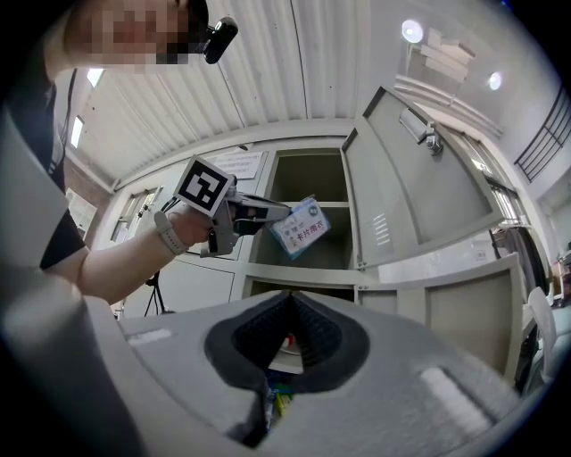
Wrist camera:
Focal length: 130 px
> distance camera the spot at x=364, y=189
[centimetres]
30.7
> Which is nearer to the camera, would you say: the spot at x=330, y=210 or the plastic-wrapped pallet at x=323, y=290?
Not in frame
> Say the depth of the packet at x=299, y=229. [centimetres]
27.2
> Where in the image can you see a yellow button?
Not found
